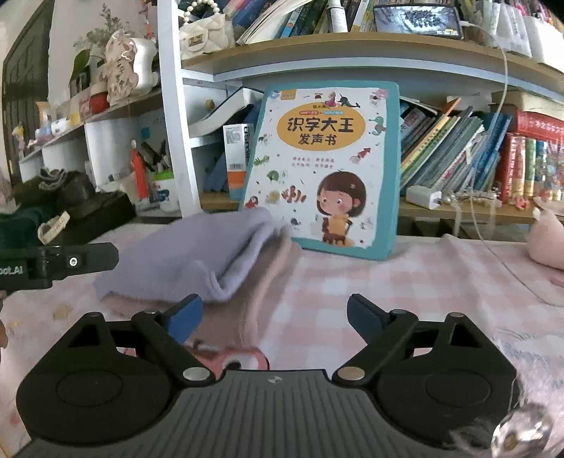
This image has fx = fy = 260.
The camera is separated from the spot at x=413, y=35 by 27.2 cm.
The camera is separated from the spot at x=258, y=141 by 42.9 cm.
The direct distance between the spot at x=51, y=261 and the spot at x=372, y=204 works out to 35.0 cm.
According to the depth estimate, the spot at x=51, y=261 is 10.3 cm from the camera.
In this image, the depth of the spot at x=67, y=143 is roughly 82.0 cm.
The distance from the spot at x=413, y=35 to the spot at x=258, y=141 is 32.2 cm.
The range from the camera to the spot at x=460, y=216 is 35.5 cm.
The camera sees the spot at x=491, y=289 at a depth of 22.5 cm.
